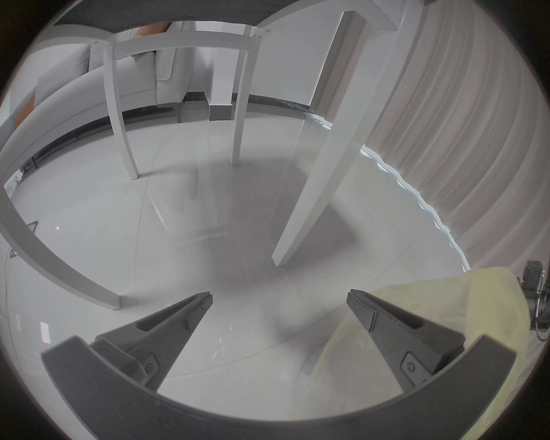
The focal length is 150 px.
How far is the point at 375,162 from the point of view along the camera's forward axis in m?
1.027

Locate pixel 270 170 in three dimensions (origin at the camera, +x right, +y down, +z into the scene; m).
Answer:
(-0.017, -0.178, 0.510)

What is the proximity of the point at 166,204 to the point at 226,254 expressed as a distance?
0.688ft

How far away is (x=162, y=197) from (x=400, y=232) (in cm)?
82.9

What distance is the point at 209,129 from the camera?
64.4cm

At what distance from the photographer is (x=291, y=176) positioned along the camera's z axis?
1.696ft

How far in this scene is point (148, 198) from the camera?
0.312 meters

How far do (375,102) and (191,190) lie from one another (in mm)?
417

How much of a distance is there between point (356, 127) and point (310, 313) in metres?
0.289

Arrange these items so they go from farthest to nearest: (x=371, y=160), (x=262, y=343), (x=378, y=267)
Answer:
(x=371, y=160) > (x=378, y=267) > (x=262, y=343)

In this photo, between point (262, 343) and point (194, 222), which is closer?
point (262, 343)

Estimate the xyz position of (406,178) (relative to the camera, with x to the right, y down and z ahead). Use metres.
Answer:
(1.009, -0.331, 0.884)

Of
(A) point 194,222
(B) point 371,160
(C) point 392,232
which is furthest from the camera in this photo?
(B) point 371,160

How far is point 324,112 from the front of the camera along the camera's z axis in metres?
1.400

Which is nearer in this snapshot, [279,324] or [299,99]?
[279,324]

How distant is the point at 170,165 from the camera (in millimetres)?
410

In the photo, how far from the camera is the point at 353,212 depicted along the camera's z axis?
476 mm

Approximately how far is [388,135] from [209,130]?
133.3 cm

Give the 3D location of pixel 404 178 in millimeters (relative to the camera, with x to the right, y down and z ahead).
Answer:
(1001, -330, 896)

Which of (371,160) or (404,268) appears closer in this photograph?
(404,268)

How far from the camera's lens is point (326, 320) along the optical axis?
0.243 meters

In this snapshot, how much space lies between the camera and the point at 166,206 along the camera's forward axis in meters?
0.314

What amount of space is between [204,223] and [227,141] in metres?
0.465
